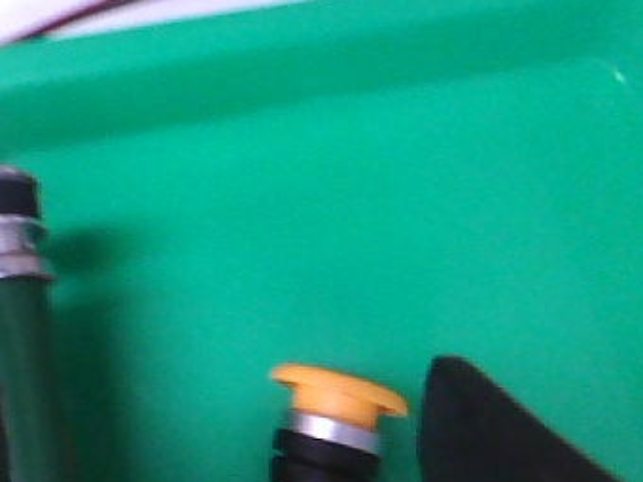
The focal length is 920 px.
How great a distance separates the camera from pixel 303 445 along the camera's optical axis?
24.7 cm

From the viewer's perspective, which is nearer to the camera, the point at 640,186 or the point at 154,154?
the point at 154,154

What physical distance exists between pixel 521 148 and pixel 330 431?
0.123 metres

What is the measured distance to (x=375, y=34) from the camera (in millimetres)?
289

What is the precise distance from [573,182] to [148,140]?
0.140 meters

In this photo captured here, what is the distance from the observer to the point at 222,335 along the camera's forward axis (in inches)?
11.05

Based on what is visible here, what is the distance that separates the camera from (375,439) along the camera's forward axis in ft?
0.836

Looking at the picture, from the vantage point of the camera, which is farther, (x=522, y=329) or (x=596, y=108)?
(x=596, y=108)

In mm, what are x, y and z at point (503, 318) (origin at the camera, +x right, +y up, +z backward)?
(56, -24, -296)

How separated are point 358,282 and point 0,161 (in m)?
0.118

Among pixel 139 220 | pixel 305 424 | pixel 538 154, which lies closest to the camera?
pixel 305 424

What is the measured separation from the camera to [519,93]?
1.055 feet

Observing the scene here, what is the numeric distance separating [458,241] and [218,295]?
0.258 feet

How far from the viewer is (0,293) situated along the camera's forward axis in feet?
0.691

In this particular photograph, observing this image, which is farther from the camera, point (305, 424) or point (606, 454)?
point (606, 454)

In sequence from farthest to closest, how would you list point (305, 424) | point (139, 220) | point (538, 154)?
1. point (538, 154)
2. point (139, 220)
3. point (305, 424)

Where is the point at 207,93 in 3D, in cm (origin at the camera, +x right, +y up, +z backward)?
(-3.6, 4.7, -28.8)

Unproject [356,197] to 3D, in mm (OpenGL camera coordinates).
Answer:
(11, 14, -299)

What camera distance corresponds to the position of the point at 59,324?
274 millimetres

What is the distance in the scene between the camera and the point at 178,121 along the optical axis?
0.295m

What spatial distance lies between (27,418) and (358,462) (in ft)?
0.294

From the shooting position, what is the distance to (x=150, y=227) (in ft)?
0.940

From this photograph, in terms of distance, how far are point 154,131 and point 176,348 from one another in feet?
0.232
